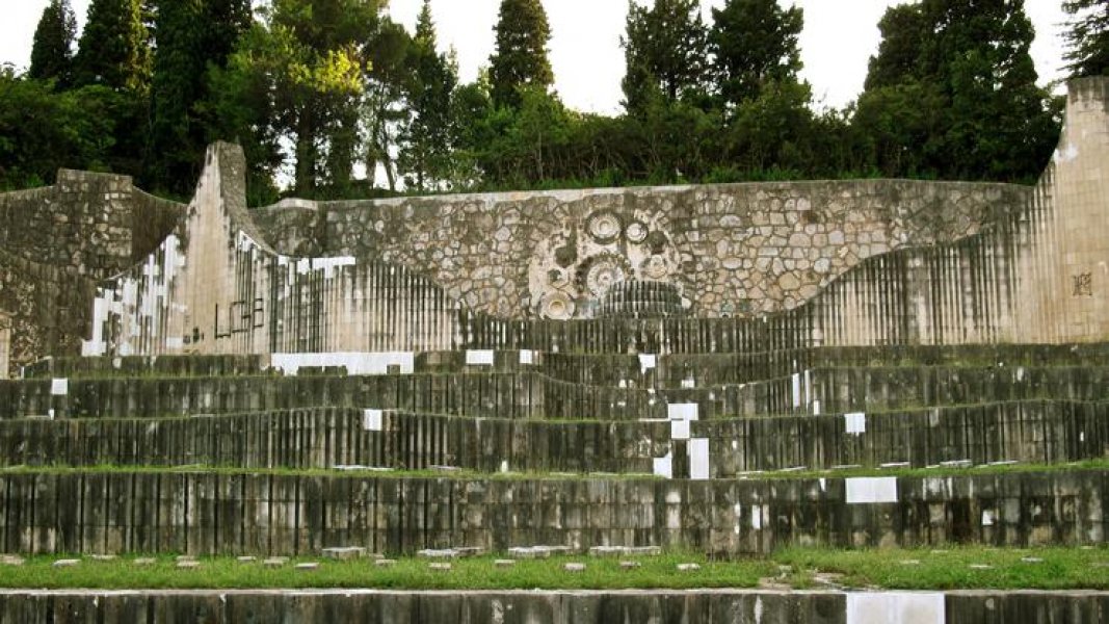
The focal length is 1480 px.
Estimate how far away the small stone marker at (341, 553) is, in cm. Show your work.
Edge pixels: (321, 553), (366, 552)
Real span across the line of sight ≈ 39.5 cm
Span in the image = √((366 − 321)² + (553 − 552)²) = 45 px
Distance from the camera = focal length × real span / span in the image = 1480 × 39.5 / 45 = 1299.1 cm
